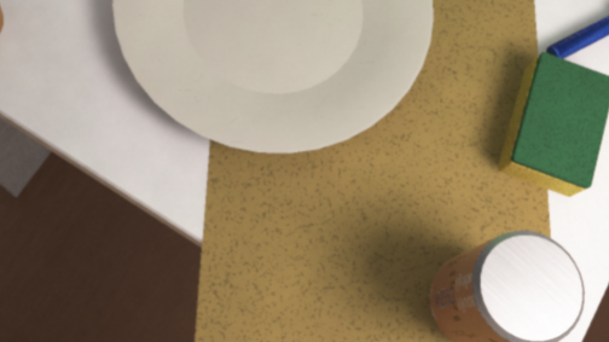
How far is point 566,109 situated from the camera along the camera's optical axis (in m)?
0.602

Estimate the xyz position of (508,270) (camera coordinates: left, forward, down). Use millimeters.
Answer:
(-130, 486, 63)

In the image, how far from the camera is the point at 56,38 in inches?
23.92

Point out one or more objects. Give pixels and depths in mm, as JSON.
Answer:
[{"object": "plate", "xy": [272, 7], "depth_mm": 631}, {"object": "sponge", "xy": [557, 125], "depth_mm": 598}, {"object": "can", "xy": [509, 294], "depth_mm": 482}]

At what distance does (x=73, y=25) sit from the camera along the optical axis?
612mm

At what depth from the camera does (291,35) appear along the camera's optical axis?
62.7cm

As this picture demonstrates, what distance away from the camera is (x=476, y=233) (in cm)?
60.5

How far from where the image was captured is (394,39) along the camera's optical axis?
24.66 inches

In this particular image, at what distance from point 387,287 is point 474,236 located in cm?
8.3

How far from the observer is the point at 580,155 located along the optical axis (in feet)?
1.946

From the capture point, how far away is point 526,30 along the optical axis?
65.7 centimetres

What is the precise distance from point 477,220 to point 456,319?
106 mm

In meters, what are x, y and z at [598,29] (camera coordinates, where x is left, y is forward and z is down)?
(-0.252, 0.644, -0.122)
